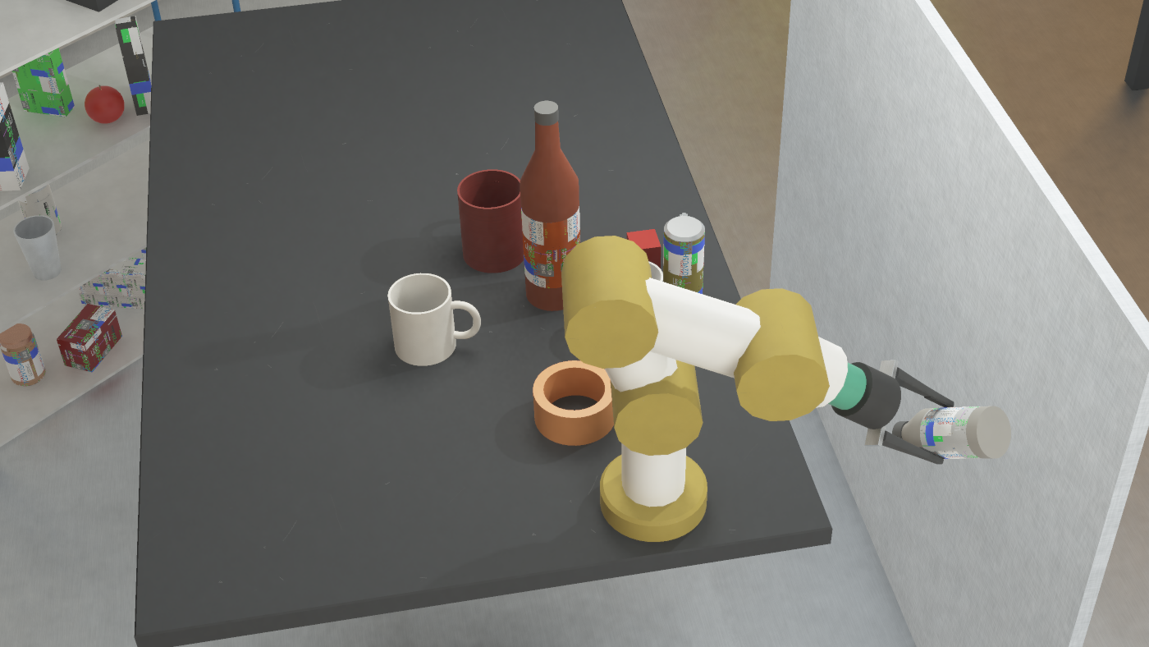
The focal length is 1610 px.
the spot at <513, 213> distance from lens	2.2 metres
estimated depth of the mug @ <491, 221>	2.2 metres
camera-to-bottle @ <959, 432> distance	1.8 metres
the can @ <684, 253> distance to camera	2.1 metres
the spot at <116, 254> distance to camera	3.2 metres
the spot at <629, 402> distance to camera	1.7 metres
nearest to cam (the spot at <352, 98>|the spot at <673, 237>)	The spot at <673, 237>
direct distance the can @ <684, 253>–the spot at <606, 392>	0.2 metres
